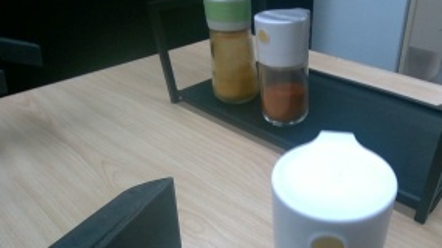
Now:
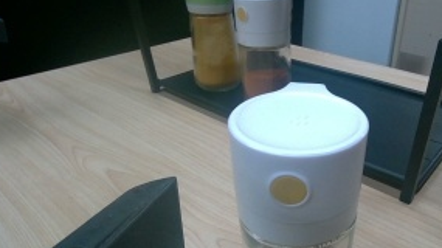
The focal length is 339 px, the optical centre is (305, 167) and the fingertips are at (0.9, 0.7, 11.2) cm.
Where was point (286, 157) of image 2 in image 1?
[328, 221]
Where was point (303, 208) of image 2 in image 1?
out of view
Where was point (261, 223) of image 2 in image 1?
out of view
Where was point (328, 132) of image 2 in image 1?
[362, 193]
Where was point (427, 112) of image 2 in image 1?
out of view
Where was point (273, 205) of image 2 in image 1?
out of view
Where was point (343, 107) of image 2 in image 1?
[374, 163]
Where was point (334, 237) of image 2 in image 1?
out of view
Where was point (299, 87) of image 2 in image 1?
[330, 138]
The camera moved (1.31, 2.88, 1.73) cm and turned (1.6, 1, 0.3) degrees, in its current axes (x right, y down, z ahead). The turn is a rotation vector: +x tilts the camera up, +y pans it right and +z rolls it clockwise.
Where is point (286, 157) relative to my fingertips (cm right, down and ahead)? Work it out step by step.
Match in image 1: (328, 221)
Lens distortion: small
Corrected for the turn = (328, 221) rotated by (-1.6, -1, -0.3) degrees = (322, 231)
Shift in y = 231 - 157 = 74 px
Pixels from centre = 231 - 167 = 64 px
Depth = (focal length × move down - pixels from centre × move ahead) / shift = (339 × 2.88 - 64 × 1.73) / 74 = (976.32 - 110.72) / 74 = 865.6 / 74 = 11.7 cm
Right of the camera = (x - centre x) × depth / focal length = (286 - 305) × 11.7 / 339 = -0.7 cm
Down from the camera = (y - centre y) × depth / focal length = (157 - 167) × 11.7 / 339 = -0.3 cm
From the fingertips = (right, down, depth) - fingertips = (-0.7, -0.3, 11.7) - (0.9, 0.7, 11.2) = (-1.6, -1.0, 0.5) cm
Between the fingers? maybe
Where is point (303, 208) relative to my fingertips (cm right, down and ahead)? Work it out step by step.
Match in image 1: out of view, so can't triangulate
Depth ≈ 12.8 cm
Right of the camera = (x - centre x) × depth / focal length = (303 - 305) × 12.8 / 339 = -0.1 cm
Down from the camera = (y - centre y) × depth / focal length = (208 - 167) × 12.8 / 339 = 1.5 cm
From the fingertips = (right, down, depth) - fingertips = (-0.1, 1.5, 12.8) - (0.9, 0.7, 11.2) = (-1.0, 0.8, 1.6) cm
Between the fingers? maybe
